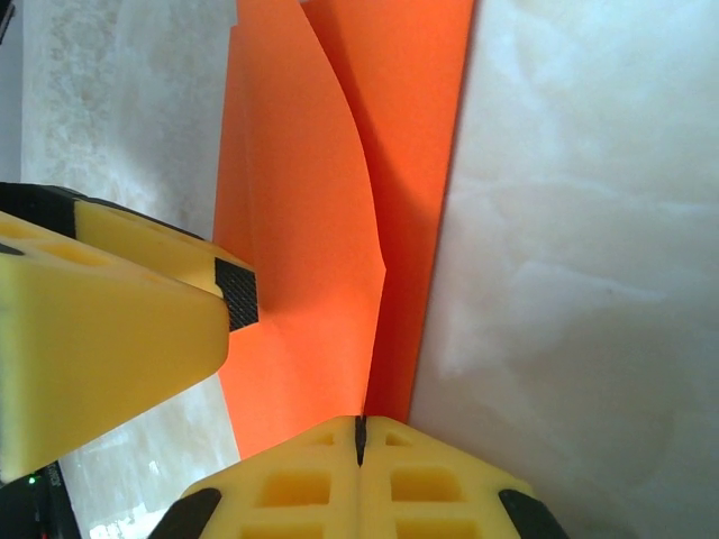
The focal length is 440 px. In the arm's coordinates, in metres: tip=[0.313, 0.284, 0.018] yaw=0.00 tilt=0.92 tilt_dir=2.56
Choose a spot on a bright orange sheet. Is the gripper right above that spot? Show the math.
Bright orange sheet: pixel (396, 51)
Where the gripper would land: (387, 432)
Error right in the image ≈ 0.007 m
Error up in the image ≈ 0.081 m
Image right, in the arm's axes = (cos(yaw), sin(yaw)) = (cos(0.00), sin(0.00)) = (1.000, 0.000)
Image up, in the arm's axes = (-sin(yaw), cos(yaw)) = (0.000, 1.000)
Move = error right * image right + error up * image up = 0.007 * (1.000, 0.000) + 0.081 * (0.000, 1.000) = (0.007, 0.081) m
Goal = tip + move = (0.313, 0.284) + (0.007, 0.081) = (0.320, 0.365) m
Length of the move = sqrt(0.007^2 + 0.081^2) = 0.081 m
Lined up (within 0.02 m)? 0.081 >= 0.02, so no
